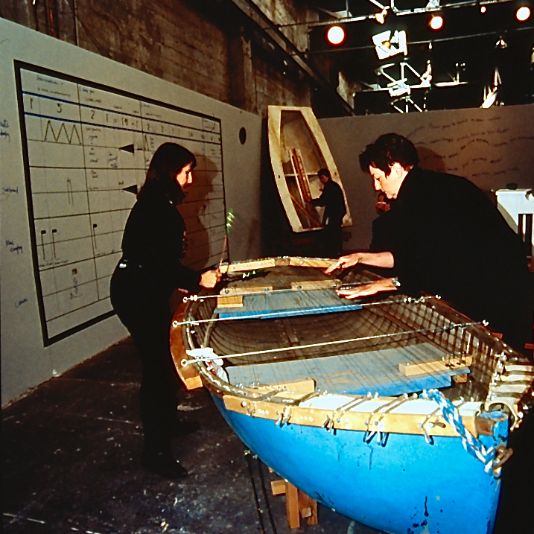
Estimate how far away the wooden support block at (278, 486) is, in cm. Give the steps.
Opposite edges: (278, 479), (278, 495)
True span ~ 6.3 cm
Span in the image = 495 - 479 = 16 px
Focal length ~ 470 px
Depth = focal length * true span / span in the image = 470 * 6.3 / 16 = 185.1 cm
